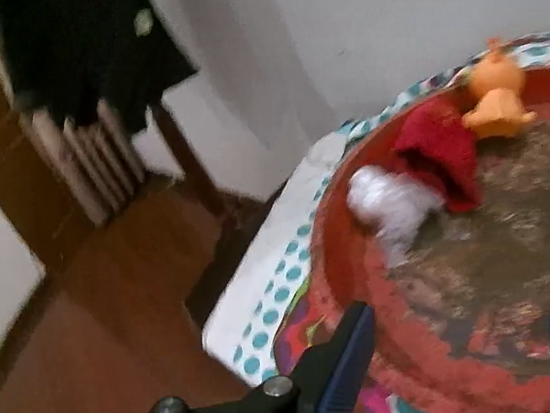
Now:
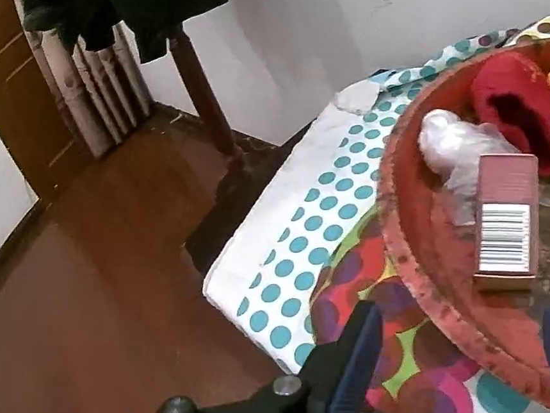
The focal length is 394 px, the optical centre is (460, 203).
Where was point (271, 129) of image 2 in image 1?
[259, 185]
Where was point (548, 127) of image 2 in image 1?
[458, 169]
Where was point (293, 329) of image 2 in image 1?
hidden
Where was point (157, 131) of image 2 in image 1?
[154, 196]
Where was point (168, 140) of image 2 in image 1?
[167, 204]
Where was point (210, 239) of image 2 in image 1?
[206, 295]
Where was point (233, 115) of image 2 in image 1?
[220, 175]
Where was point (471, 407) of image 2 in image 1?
out of view
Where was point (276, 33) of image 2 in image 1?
[251, 94]
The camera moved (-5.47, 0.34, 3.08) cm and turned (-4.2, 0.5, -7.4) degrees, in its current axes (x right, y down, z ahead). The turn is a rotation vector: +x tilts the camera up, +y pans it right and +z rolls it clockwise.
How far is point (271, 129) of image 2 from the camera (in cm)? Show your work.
Match in image 1: (259, 185)
Lens distortion: too large to triangulate
Estimated depth ≈ 116.3 cm
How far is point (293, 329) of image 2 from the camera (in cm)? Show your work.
Match in image 1: hidden, so can't triangulate
Estimated depth ≈ 34.9 cm
